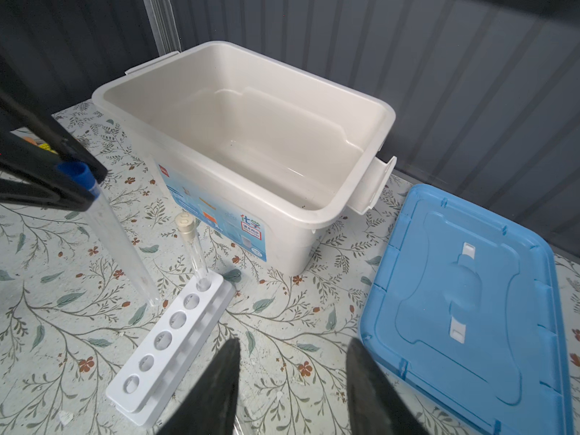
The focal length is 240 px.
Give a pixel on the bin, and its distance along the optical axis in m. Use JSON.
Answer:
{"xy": [289, 245], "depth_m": 0.276}

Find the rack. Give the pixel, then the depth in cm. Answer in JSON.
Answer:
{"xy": [147, 388], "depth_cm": 23.5}

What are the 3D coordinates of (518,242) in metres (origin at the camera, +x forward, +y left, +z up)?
(0.421, -0.400, -0.040)

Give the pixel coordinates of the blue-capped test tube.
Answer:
(120,241)

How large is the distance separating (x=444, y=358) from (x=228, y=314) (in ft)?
0.919

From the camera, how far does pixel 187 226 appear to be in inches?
8.10

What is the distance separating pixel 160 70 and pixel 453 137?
49.8cm

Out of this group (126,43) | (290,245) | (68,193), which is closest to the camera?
(68,193)

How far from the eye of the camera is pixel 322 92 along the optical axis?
362 mm

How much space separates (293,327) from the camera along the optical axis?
322 millimetres

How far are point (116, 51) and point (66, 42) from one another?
0.103 m

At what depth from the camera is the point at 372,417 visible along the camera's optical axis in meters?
0.068

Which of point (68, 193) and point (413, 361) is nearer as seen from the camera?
point (68, 193)

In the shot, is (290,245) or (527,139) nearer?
(290,245)

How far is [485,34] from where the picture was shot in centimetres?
33.8

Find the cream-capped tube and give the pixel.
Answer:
[193, 248]

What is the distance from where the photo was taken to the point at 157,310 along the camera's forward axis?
322mm

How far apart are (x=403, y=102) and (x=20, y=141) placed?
51.1 centimetres

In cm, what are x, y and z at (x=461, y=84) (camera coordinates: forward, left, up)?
(38.9, -28.0, 20.4)

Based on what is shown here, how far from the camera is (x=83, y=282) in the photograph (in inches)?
13.21

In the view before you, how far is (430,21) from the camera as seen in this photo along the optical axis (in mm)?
364
